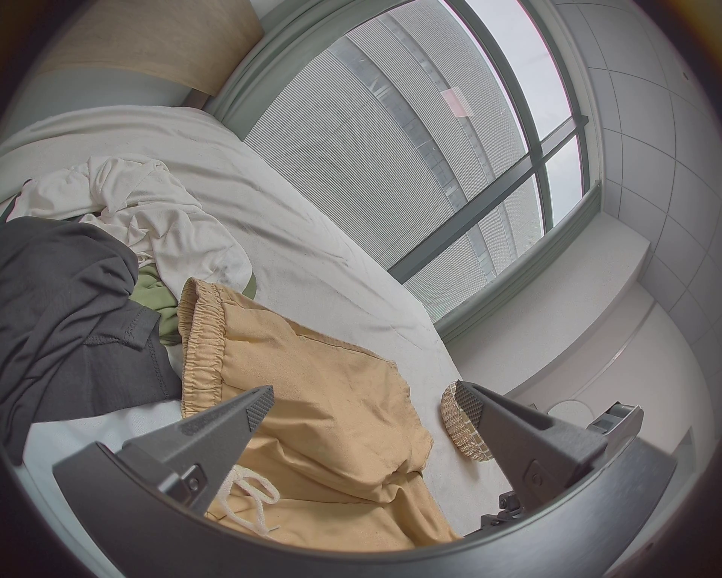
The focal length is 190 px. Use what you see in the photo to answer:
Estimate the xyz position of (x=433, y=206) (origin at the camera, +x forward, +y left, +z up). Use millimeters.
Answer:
(1266, -515, 589)

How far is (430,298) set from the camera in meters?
1.649

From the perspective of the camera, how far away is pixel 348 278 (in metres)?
0.632

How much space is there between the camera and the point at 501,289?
1.617 m

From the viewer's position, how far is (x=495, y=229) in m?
1.368

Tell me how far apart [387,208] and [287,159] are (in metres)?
0.676

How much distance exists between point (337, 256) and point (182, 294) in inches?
22.35

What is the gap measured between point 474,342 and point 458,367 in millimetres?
316

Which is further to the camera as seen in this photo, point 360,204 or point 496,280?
point 496,280

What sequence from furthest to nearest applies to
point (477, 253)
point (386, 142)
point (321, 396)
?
point (477, 253) > point (386, 142) > point (321, 396)

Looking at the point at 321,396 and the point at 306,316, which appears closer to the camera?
the point at 321,396

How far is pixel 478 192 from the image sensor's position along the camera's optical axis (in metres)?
1.265

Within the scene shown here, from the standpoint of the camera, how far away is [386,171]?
3.486 feet

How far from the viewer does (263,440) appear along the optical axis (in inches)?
4.88

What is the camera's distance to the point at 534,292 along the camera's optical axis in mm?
1615

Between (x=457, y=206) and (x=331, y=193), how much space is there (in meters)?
0.932

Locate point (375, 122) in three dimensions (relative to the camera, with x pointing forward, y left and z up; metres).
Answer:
(0.874, -0.079, 0.924)

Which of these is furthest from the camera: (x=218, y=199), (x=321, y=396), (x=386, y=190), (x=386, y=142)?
(x=386, y=190)

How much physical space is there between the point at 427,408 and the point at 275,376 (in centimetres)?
48.2

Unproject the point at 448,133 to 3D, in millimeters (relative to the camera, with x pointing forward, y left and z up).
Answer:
(962, -554, 989)

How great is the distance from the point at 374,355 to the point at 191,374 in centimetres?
37.7

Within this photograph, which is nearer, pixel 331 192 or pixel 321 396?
pixel 321 396

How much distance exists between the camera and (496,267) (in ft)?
5.337
